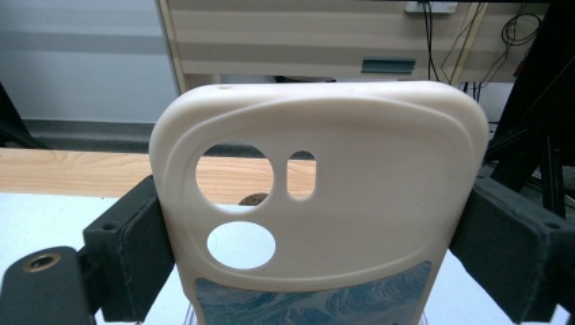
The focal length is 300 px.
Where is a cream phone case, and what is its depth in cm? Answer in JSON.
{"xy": [319, 203], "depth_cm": 7.3}
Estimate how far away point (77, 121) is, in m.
1.48
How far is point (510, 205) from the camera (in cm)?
6.8
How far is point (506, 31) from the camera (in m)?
1.10
